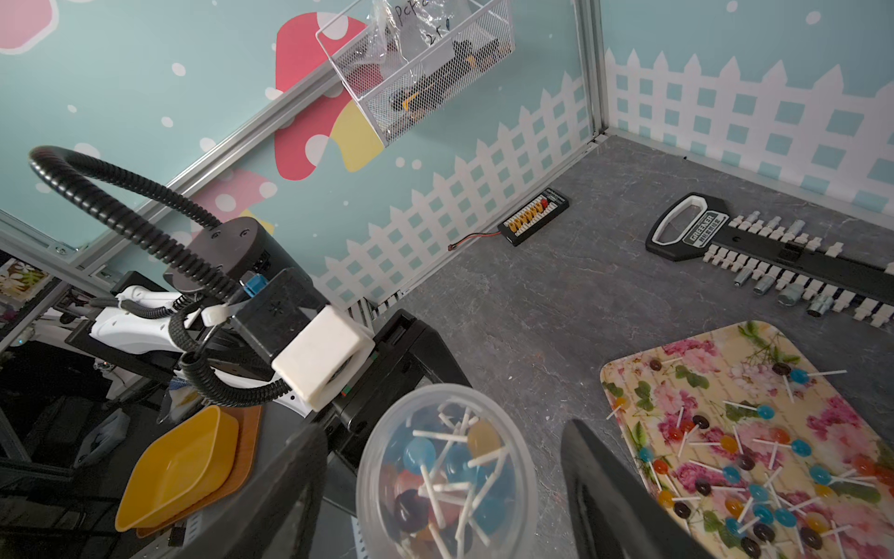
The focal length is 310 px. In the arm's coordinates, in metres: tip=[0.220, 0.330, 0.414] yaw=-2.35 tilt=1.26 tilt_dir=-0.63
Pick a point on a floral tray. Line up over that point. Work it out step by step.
Floral tray: pixel (625, 387)
Going straight down, the gripper lands at: (588, 555)
Gap right in the picture ≈ 0.097 m
Gap up in the picture ≈ 0.163 m
Picture right, in the arm's axes = (cos(yaw), sin(yaw)) = (cos(-2.35), sin(-2.35)) = (-0.703, -0.711)
Picture up, in the arm's axes = (-sin(yaw), cos(yaw)) = (0.711, -0.703)
Move = gap right × picture right + gap up × picture up = 0.097 × (-0.703, -0.711) + 0.163 × (0.711, -0.703) = (0.048, -0.184) m
New position = tip + move = (0.220, 0.330) + (0.048, -0.184) = (0.268, 0.146) m
Length of the move = √(0.048² + (-0.184)²) = 0.190 m
Lined up already (within 0.02 m)? 0.190 ≥ 0.02, so no
